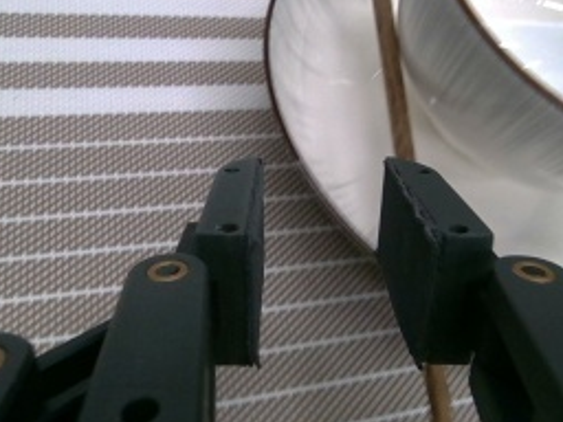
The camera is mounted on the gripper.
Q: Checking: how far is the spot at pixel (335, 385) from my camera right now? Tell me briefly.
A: In camera coordinates, the spot at pixel (335, 385) has a depth of 149 millimetres.
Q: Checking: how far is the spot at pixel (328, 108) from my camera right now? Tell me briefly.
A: In camera coordinates, the spot at pixel (328, 108) has a depth of 177 millimetres.
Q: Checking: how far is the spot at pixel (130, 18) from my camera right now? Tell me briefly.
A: In camera coordinates, the spot at pixel (130, 18) has a depth of 186 millimetres.
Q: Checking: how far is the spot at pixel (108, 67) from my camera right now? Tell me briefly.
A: In camera coordinates, the spot at pixel (108, 67) has a depth of 176 millimetres.
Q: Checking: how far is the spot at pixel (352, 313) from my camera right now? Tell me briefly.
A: In camera coordinates, the spot at pixel (352, 313) has a depth of 159 millimetres.
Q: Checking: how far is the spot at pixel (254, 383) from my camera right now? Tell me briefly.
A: In camera coordinates, the spot at pixel (254, 383) has a depth of 144 millimetres.
